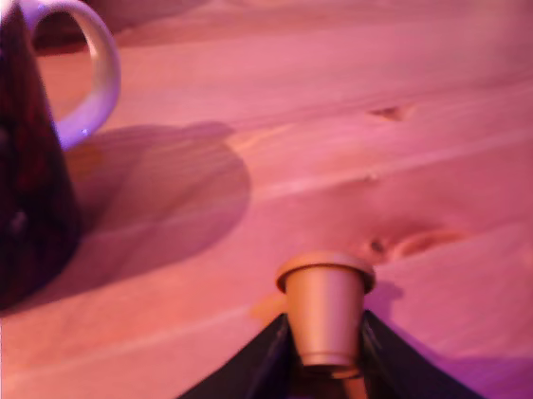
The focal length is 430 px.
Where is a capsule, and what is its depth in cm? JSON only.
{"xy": [323, 307], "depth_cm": 11.8}
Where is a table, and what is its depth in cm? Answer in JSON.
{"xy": [454, 142], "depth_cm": 21.2}
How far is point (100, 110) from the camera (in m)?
0.157
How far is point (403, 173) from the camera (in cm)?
19.2
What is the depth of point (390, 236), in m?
0.167
